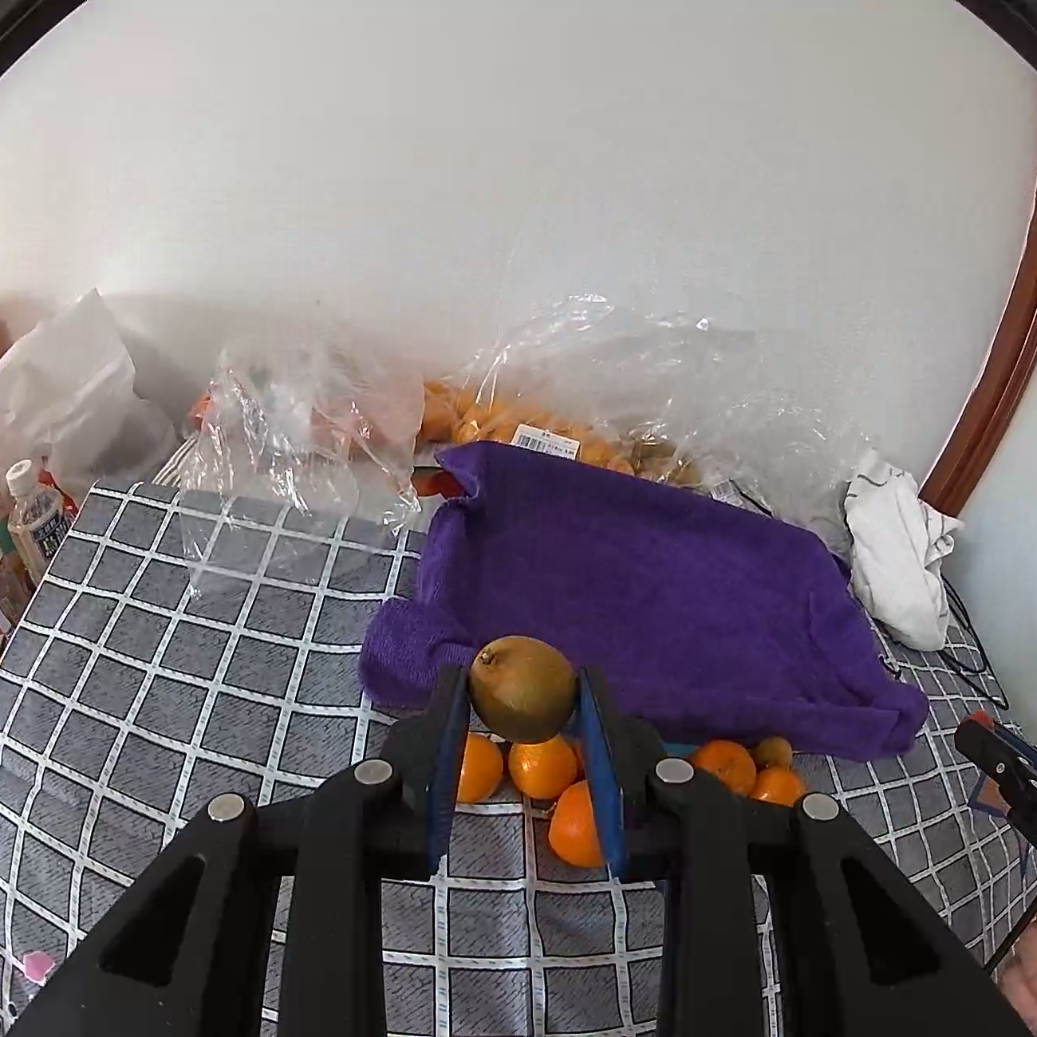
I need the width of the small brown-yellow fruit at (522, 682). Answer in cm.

2.6 centimetres

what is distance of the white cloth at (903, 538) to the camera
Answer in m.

0.381 metres

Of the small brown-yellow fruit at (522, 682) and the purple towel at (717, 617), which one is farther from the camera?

the purple towel

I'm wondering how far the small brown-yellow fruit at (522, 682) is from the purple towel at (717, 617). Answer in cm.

27.4 centimetres

